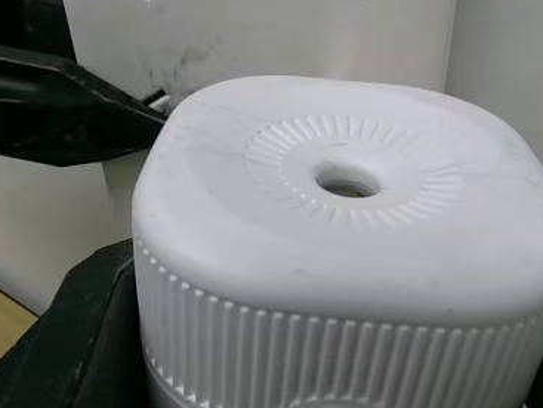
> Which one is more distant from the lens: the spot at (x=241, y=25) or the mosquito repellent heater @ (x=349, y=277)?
The spot at (x=241, y=25), I'd say.
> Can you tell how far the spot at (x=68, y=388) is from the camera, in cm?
Roughly 6.2 cm.
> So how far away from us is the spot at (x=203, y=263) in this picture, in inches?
2.4 in or so.
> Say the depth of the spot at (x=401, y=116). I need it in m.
Estimated at 0.092 m.
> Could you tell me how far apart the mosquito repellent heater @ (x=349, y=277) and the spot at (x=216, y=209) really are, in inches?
Estimated: 0.7 in.
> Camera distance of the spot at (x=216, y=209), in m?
0.067 m from the camera.
